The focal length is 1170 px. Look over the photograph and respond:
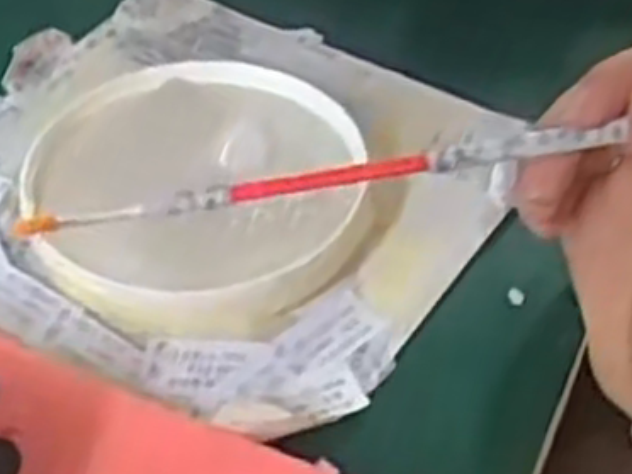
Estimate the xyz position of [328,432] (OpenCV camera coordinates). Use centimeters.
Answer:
(0.4, 6.0, 35.3)

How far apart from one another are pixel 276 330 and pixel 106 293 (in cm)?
5.7

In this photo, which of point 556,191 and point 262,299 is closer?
point 556,191

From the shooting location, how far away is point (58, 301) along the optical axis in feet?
1.277

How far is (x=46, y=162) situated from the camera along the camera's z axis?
417 millimetres

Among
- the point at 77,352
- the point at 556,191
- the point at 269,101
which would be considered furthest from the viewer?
the point at 269,101

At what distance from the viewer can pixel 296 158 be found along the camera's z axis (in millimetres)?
428

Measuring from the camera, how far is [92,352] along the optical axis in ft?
1.237

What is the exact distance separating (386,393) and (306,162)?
10.1 cm

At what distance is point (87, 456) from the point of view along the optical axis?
0.341 m

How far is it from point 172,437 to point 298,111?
14.7 cm

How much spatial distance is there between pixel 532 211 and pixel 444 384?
6.4cm

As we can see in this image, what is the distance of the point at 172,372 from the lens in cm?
36.9

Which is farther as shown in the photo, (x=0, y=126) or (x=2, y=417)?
(x=0, y=126)

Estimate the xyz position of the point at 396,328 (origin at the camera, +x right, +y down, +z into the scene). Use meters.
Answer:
(0.027, 0.031, 0.387)

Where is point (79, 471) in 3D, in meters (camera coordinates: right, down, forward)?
(-0.069, 0.068, 0.338)

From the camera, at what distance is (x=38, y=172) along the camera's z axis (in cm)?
41.5

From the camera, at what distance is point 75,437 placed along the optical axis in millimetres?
345

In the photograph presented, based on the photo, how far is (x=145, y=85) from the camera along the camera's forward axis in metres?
0.452

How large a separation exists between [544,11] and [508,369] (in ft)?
0.768

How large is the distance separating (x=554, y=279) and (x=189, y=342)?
0.125 metres

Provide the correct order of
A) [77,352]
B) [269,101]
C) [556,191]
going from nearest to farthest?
[556,191] → [77,352] → [269,101]

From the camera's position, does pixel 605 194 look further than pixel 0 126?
No
